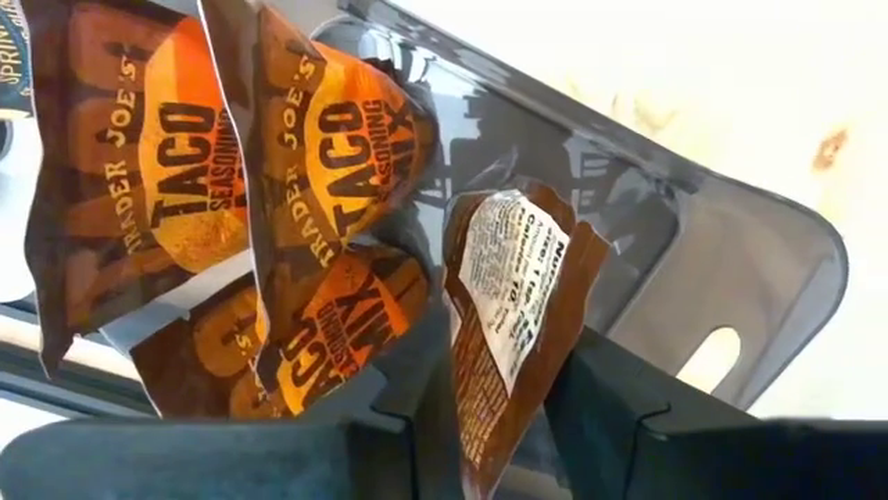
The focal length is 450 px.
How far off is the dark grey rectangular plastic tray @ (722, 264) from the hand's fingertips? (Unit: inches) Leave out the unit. 5.6
